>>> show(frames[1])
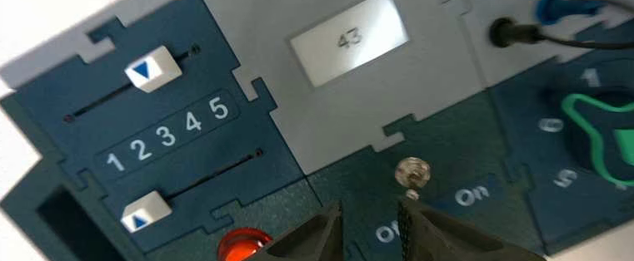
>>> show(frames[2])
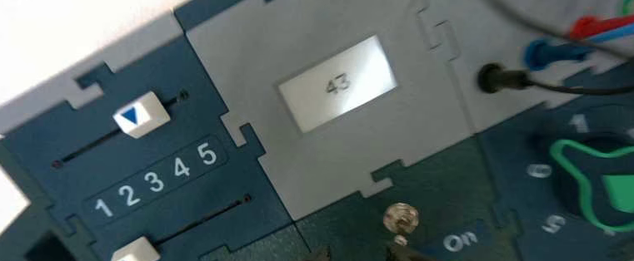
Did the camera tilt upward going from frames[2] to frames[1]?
no

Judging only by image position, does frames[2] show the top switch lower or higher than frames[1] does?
lower

